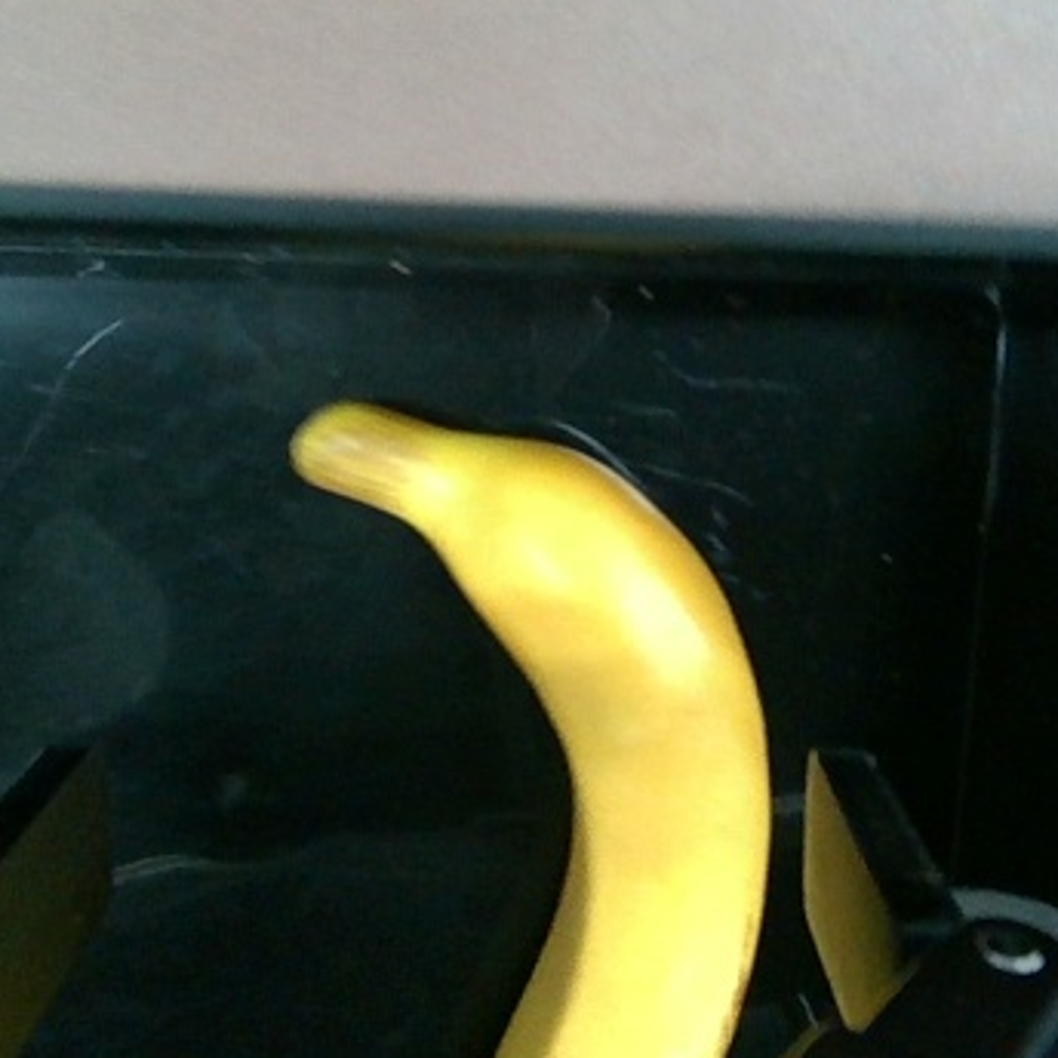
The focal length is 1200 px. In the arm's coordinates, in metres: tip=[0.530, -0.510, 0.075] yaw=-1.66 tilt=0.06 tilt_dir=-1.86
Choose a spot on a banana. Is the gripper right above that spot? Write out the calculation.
Banana: pixel (616, 727)
Where the gripper would land: (458, 639)
Gap right in the picture ≈ 0.028 m
Gap up in the picture ≈ -0.005 m
Picture right, in the arm's axes = (cos(yaw), sin(yaw)) = (cos(-1.66), sin(-1.66)) = (-0.089, -0.996)
Picture up, in the arm's axes = (-sin(yaw), cos(yaw)) = (0.996, -0.089)
Move = gap right × picture right + gap up × picture up = 0.028 × (-0.089, -0.996) + (-0.005) × (0.996, -0.089) = (-0.007, -0.027) m
Goal = tip + move = (0.530, -0.510) + (-0.007, -0.027) = (0.523, -0.537) m
Distance to move = √((-0.007)² + (-0.027)²) = 0.028 m
Lined up (within 0.02 m)? 0.028 ≥ 0.02, so no
